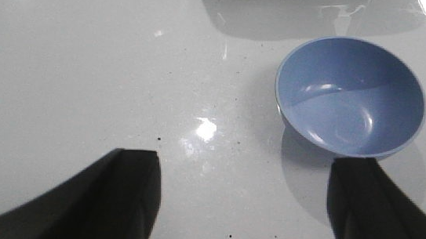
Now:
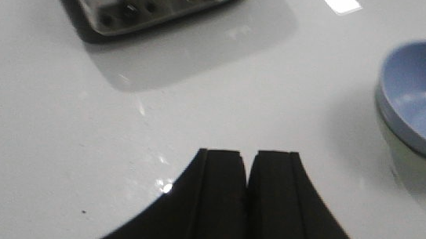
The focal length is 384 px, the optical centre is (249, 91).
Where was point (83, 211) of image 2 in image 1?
[158, 138]
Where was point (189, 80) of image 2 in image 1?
[291, 43]
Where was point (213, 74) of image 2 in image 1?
hidden
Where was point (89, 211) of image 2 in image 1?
[163, 139]
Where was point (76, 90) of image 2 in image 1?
[178, 16]
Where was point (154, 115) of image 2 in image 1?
[248, 67]
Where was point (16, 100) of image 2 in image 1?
[120, 7]
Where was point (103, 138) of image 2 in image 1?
[193, 72]
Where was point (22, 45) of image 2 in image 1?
out of view
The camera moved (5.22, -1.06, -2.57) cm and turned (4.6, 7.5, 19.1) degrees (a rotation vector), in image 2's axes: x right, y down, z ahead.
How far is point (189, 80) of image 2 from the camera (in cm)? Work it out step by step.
In image 1: (291, 43)
Lens distortion: small
Corrected for the turn = (291, 43) rotated by (-4.6, -7.5, -19.1) degrees = (229, 71)
Shift in x = 229 - 189 = 40 px
Pixels from centre = 229 - 249 = -20 px
Depth = (focal length * move right - pixels from centre * move ahead) / shift = (384 * 5.22 - (-20) * (-2.57)) / 40 = (2004.48 - 51.4) / 40 = 1953.08 / 40 = 48.8 cm
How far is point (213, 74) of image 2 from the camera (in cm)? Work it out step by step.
In image 1: hidden, so can't triangulate
Estimated depth: about 49.6 cm
